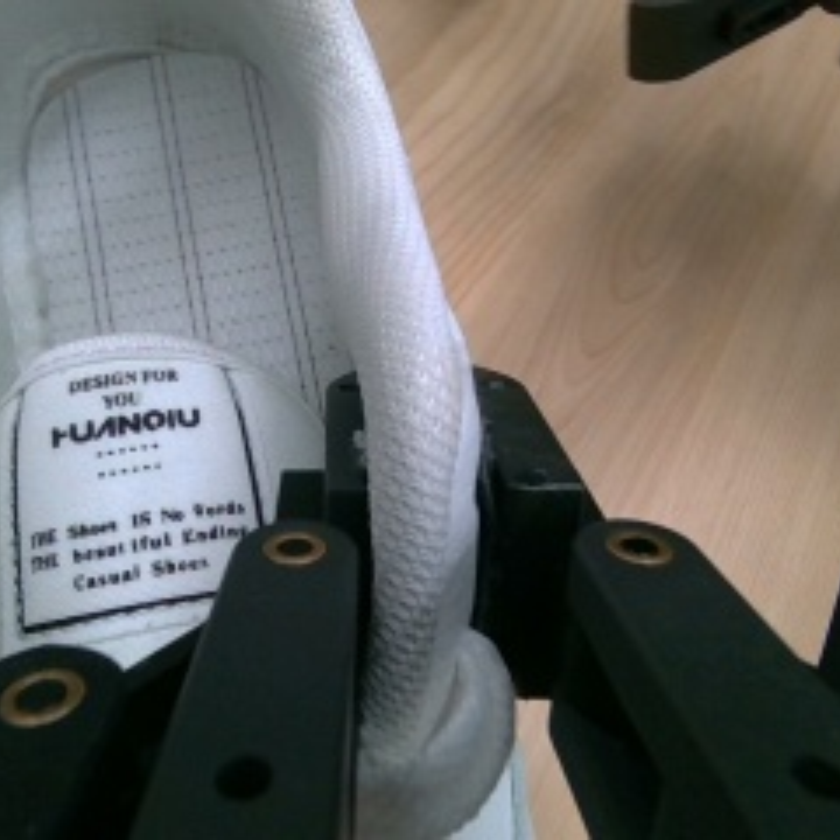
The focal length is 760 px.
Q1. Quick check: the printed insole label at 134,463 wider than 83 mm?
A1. No

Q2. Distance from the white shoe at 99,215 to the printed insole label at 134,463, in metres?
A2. 0.068 m

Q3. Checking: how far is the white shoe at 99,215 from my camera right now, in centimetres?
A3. 16.4 cm

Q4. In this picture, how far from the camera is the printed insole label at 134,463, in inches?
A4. 4.9 in

